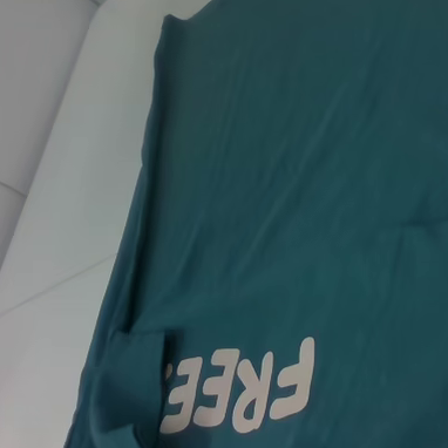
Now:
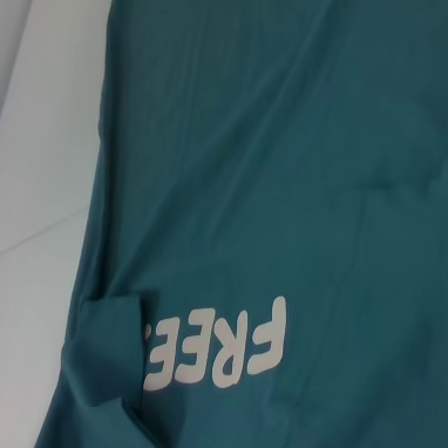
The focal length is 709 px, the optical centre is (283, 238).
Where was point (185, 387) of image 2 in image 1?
[204, 431]
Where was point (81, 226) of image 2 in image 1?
[111, 265]
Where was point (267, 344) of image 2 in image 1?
[293, 387]
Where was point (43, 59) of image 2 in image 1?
[89, 104]
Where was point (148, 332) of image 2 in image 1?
[169, 372]
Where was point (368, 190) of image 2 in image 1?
[408, 226]
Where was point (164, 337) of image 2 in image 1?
[185, 377]
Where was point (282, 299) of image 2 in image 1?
[310, 340]
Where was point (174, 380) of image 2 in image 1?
[192, 423]
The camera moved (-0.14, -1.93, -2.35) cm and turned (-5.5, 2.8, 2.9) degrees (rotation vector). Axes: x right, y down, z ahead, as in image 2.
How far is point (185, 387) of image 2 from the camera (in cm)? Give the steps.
In image 1: (204, 431)
Lens distortion: small
Corrected for the turn = (204, 431) rotated by (5.5, -2.8, -2.9) degrees = (179, 365)
Disparity in y = 365 - 387 = -22 px
Pixels from centre = 365 - 238 = 127 px
Depth = (focal length · move down - pixels from centre · move ahead) / disparity = (709 · (-1.93) - 127 · (-2.35)) / (-22) = (-1368.37 - (-298.45)) / (-22) = -1069.92 / (-22) = 48.6 cm
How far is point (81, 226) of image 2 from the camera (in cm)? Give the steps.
In image 1: (111, 265)
Lens distortion: small
Corrected for the turn = (111, 265) rotated by (5.5, -2.8, -2.9) degrees = (74, 206)
Disparity in y = 206 - 226 = -20 px
Pixels from centre = 206 - 238 = -32 px
Depth = (focal length · move down - pixels from centre · move ahead) / disparity = (709 · (-1.93) - (-32) · (-2.35)) / (-20) = (-1368.37 - 75.2) / (-20) = -1443.57 / (-20) = 72.2 cm
